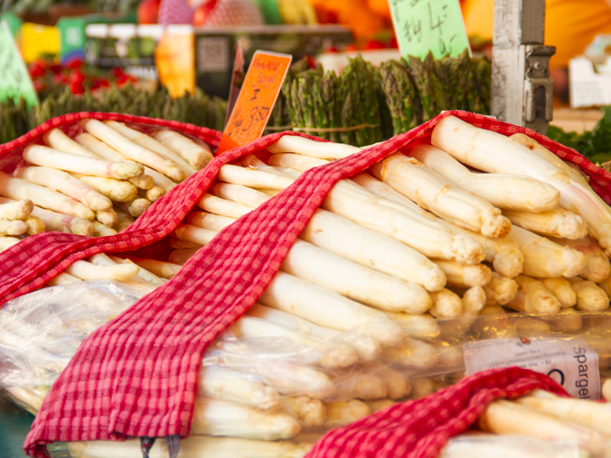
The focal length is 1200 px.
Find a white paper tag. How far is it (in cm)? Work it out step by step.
Pixel: (540, 360)
Edges: (464, 347), (599, 373)
Apparent span = sqrt((599 - 464)^2 + (373 - 347)^2) = 137 px
True span ≈ 9.6 cm
Distance = focal length * true span / apparent span = 1200 * 9.6 / 137 = 84.1 cm
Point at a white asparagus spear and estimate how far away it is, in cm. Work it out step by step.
Pixel: (371, 215)
Edges: (227, 164), (483, 253)
Apparent span = sqrt((483 - 227)^2 + (253 - 164)^2) = 271 px
True span ≈ 19.7 cm
Distance = focal length * true span / apparent span = 1200 * 19.7 / 271 = 87.2 cm
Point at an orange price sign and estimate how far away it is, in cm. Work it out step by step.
Pixel: (255, 99)
Edges: (217, 154), (277, 54)
Apparent span = sqrt((277 - 217)^2 + (154 - 54)^2) = 117 px
True span ≈ 11.0 cm
Distance = focal length * true span / apparent span = 1200 * 11.0 / 117 = 112.8 cm
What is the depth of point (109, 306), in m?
0.899
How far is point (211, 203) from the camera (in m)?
0.978
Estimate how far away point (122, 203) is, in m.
1.072
